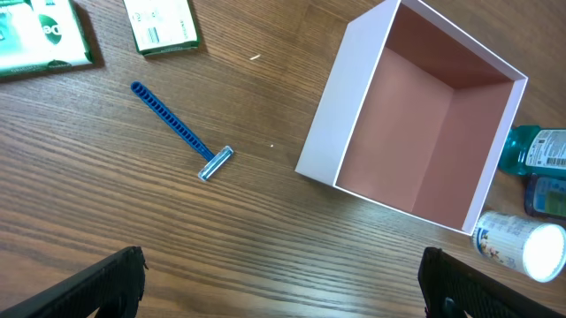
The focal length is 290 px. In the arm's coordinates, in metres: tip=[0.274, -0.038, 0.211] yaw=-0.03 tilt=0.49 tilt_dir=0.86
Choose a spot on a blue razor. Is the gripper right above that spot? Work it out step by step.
Blue razor: at (217, 160)
Going straight down, the gripper lands at: (216, 173)
Offset right in the image ~ 0.000 m
Offset up in the image ~ 0.015 m
Image right, in the arm's axes = (cos(yaw), sin(yaw)) = (cos(-0.03), sin(-0.03)) = (1.000, -0.030)
Image up, in the arm's axes = (-sin(yaw), cos(yaw)) = (0.030, 1.000)
Move = offset right * image right + offset up * image up = 0.000 * (1.000, -0.030) + 0.015 * (0.030, 1.000) = (0.000, 0.015) m
New position = tip + move = (0.274, -0.038) + (0.000, 0.015) = (0.274, -0.023) m
Length of the move = sqrt(0.000**2 + 0.015**2) = 0.015 m
Lined up (within 0.02 m)? 0.015 < 0.02, so yes
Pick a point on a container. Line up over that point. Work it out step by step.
Container: at (423, 93)
Going straight down, the gripper lands at: (216, 173)
Offset right in the image ~ 0.272 m
Offset up in the image ~ 0.100 m
Image right, in the arm's axes = (cos(yaw), sin(yaw)) = (cos(-0.03), sin(-0.03)) = (1.000, -0.030)
Image up, in the arm's axes = (-sin(yaw), cos(yaw)) = (0.030, 1.000)
Move = offset right * image right + offset up * image up = 0.272 * (1.000, -0.030) + 0.100 * (0.030, 1.000) = (0.275, 0.092) m
New position = tip + move = (0.274, -0.038) + (0.275, 0.092) = (0.549, 0.054) m
Length of the move = sqrt(0.275**2 + 0.092**2) = 0.290 m
Already lined up (within 0.02 m)? 0.290 >= 0.02, so no
